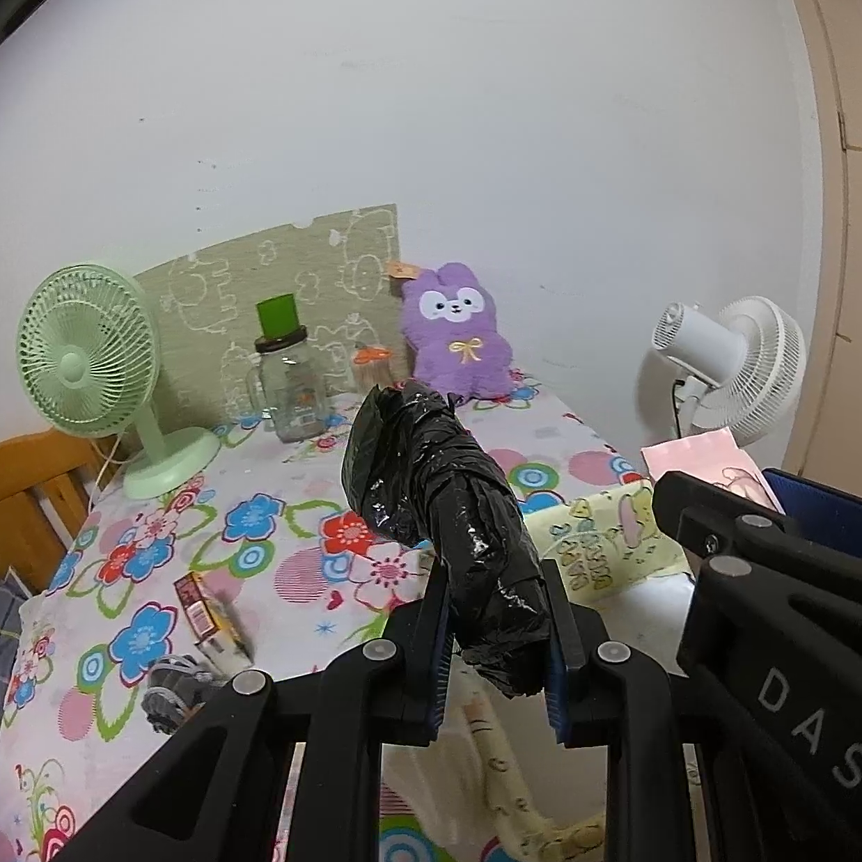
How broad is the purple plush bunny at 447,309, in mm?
115 mm
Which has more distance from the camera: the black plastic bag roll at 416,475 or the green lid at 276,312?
the green lid
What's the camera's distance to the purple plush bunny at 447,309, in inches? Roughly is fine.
22 in
